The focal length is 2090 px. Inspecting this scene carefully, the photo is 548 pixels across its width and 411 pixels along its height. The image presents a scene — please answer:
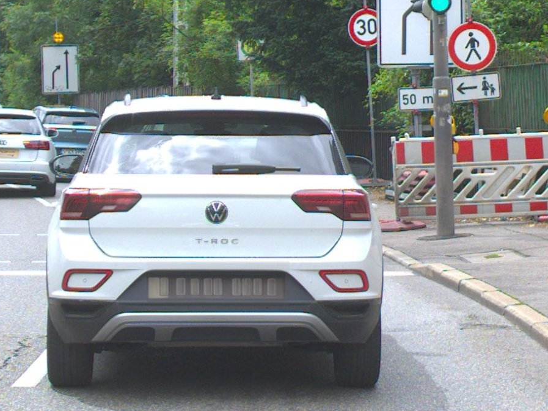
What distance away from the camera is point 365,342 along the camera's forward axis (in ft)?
33.4

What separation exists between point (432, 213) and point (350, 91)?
1211cm

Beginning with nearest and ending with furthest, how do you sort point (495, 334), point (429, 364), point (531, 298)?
point (429, 364) < point (495, 334) < point (531, 298)

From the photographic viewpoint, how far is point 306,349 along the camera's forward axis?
10.1 meters

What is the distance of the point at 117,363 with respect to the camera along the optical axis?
10.1 meters

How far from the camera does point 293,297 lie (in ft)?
33.2

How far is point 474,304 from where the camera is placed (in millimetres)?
16601

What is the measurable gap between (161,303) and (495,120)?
63.4 feet

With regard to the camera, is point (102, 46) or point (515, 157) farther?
point (102, 46)

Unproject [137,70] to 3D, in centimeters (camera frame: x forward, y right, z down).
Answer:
(6620, -431, -425)

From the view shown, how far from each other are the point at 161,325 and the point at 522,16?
20.7 m

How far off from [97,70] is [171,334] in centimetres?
5988

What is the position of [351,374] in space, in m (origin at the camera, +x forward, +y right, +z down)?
(10.83, 0.40, 0.86)

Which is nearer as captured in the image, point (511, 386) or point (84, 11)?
point (511, 386)

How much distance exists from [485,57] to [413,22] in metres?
4.23

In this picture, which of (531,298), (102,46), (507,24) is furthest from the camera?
(102,46)

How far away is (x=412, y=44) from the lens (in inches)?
1145

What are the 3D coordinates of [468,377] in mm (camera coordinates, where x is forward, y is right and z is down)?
(12187, 1131, 993)

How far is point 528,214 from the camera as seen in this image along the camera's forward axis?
23.9 metres

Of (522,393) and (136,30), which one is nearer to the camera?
(522,393)

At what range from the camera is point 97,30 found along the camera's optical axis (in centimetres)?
6509

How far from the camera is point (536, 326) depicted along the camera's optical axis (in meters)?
14.1

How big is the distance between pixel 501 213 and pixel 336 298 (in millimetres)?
14138
